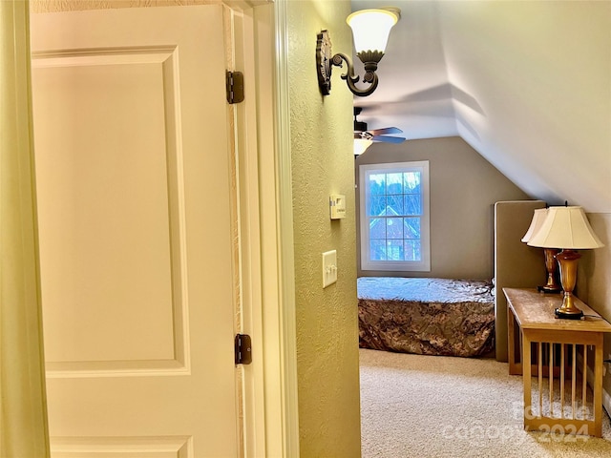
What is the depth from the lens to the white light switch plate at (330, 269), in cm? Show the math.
Edges: (329, 250), (329, 285)
Actual size across the line of sight: about 13.0 cm
Size in the image = 285 - 250 = 35 px
Focal length: about 410 px
Depth = focal length * actual size / size in the image = 410 * 13.0 / 35 = 152.3 cm
